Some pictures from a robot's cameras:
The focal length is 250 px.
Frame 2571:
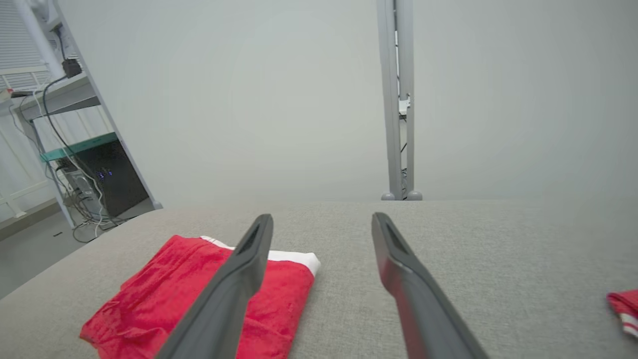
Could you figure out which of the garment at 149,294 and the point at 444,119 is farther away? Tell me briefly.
Farther: the point at 444,119
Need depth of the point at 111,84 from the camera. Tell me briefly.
That's 0.831 m.
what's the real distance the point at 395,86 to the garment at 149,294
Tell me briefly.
It's about 0.616 m.
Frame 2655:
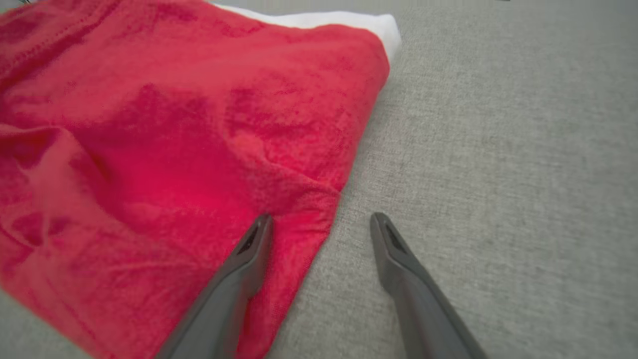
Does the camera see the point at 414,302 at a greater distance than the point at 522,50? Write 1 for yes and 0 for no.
0
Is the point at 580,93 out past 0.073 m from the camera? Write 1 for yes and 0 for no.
1
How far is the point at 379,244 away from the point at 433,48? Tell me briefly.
Looks like 0.131 m.
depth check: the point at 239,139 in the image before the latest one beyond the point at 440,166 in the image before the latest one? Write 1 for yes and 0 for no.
1
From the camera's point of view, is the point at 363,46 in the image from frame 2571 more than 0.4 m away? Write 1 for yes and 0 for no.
1
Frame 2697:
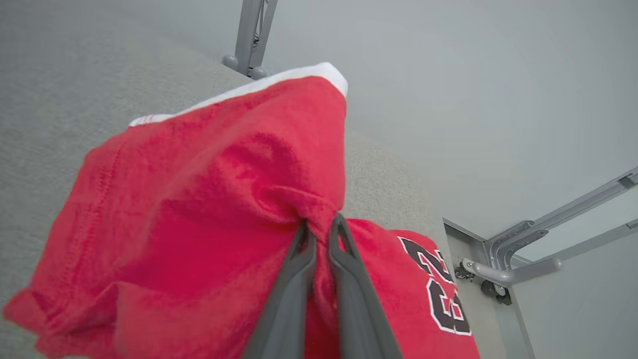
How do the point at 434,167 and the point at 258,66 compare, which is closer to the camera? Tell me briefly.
The point at 258,66 is nearer.
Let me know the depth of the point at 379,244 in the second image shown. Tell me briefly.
0.090 m, roughly.
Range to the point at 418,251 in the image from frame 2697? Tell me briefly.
Approximately 0.233 m.
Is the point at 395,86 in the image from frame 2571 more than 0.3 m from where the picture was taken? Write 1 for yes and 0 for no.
1
